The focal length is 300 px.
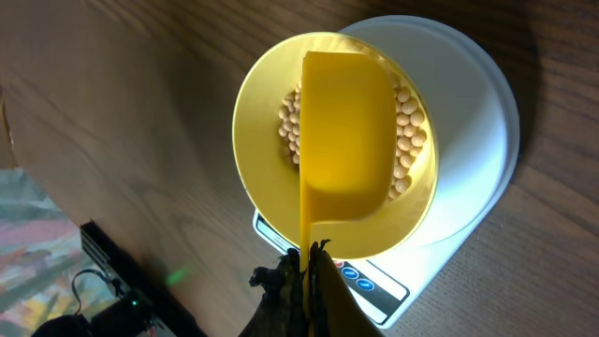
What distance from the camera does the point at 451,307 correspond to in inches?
8.96

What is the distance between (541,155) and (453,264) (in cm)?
9.3

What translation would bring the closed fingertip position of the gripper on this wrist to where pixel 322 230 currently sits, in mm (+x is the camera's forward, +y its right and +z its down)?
(88, 16, 4)

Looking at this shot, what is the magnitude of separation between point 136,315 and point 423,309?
434 millimetres

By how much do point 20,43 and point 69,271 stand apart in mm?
816

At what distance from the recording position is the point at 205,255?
389 millimetres

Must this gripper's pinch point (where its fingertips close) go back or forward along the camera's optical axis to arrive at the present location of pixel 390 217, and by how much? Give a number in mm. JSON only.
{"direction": "forward", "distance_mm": 74}

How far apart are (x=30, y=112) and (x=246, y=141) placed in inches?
24.85

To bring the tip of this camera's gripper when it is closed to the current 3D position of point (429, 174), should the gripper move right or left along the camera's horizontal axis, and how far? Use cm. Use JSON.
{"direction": "right", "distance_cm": 6.2}

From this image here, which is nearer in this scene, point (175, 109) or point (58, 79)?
point (175, 109)

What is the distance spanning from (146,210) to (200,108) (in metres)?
0.21

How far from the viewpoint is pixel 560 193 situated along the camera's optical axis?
17.3cm

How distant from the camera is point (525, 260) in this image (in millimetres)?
192

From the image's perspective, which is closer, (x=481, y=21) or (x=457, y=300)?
(x=481, y=21)

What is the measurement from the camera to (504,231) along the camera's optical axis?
19.3cm

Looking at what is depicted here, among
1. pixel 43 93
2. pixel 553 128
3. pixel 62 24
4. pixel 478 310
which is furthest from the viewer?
pixel 43 93

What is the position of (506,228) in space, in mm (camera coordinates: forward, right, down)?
(192, 134, 40)

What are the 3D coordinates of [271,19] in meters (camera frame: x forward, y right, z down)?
(0.242, -0.020, -0.118)

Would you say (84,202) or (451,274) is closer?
(451,274)

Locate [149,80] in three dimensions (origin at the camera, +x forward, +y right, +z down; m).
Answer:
(0.351, -0.171, -0.100)

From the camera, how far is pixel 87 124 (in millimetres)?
467

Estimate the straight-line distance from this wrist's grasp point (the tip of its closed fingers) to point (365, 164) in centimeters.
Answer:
4.3

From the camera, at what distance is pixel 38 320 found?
40.04 inches

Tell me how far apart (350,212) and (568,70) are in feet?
0.49

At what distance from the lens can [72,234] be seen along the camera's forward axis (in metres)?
0.97

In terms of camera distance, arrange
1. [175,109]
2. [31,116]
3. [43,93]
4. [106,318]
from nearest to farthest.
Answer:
[175,109] → [106,318] → [43,93] → [31,116]

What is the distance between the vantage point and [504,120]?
5.78 inches
